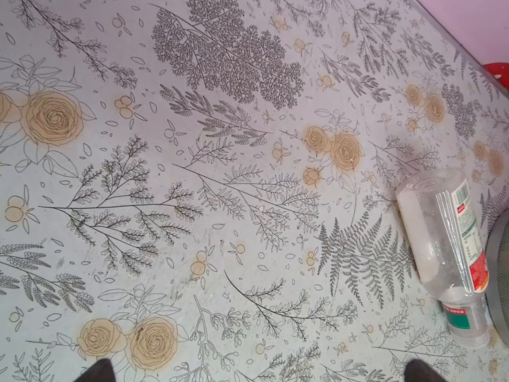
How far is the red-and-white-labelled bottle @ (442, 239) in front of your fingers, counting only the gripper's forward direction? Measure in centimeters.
The approach depth from the fingertips to the red-and-white-labelled bottle @ (442, 239) is about 20.2 centimeters.
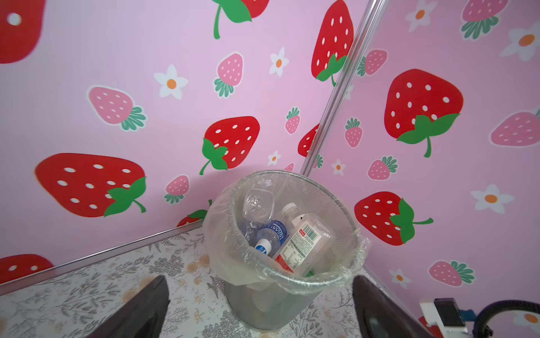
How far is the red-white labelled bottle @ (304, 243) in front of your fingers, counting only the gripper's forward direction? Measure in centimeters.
The approach depth from the fingertips to the red-white labelled bottle @ (304, 243) is about 19.0 centimeters.
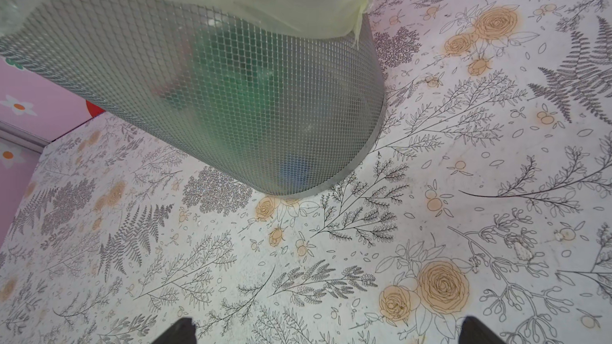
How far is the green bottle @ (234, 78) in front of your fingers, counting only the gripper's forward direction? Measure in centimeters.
The approach depth from the fingertips to the green bottle @ (234, 78) is about 11.1 centimeters.
